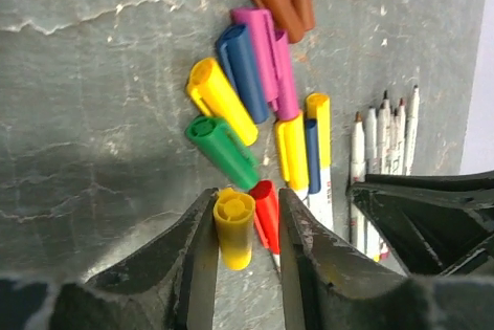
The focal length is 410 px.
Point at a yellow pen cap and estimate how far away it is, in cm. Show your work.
Position in the image: (209, 88)
Opposite edges: (194, 65), (237, 135)
Size in pixels = sqrt((237 - 194)**2 + (135 - 65)**2) = 82 px
Physical size ~ 3.2 cm
Depth = focal length * physical size / size in pixels = 410 * 3.2 / 82 = 16.0 cm
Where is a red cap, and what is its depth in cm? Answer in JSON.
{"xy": [263, 192], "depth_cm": 18.6}
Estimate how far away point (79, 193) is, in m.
0.120
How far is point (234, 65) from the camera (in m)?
0.161
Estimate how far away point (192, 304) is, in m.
0.078
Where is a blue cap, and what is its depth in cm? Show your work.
Position in the image: (234, 48)
Opposite edges: (229, 26), (251, 116)
Size in pixels = sqrt((251 - 229)**2 + (116 - 26)**2) = 93 px
Physical size ~ 3.8 cm
Depth = focal length * physical size / size in pixels = 410 * 3.8 / 93 = 16.8 cm
